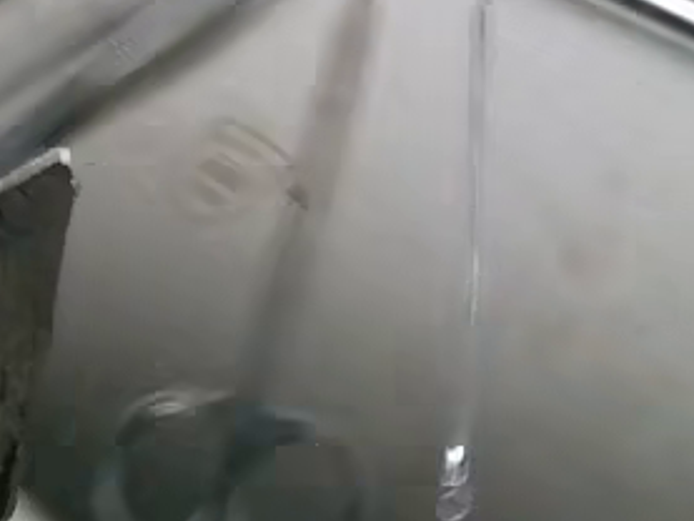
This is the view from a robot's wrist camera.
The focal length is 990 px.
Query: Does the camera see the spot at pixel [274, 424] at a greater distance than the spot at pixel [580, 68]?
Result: No.
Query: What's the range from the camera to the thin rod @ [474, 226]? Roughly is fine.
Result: Approximately 8 in.
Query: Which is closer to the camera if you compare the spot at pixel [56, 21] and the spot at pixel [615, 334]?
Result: The spot at pixel [615, 334].
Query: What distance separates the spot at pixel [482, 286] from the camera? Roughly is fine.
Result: Approximately 7 in.
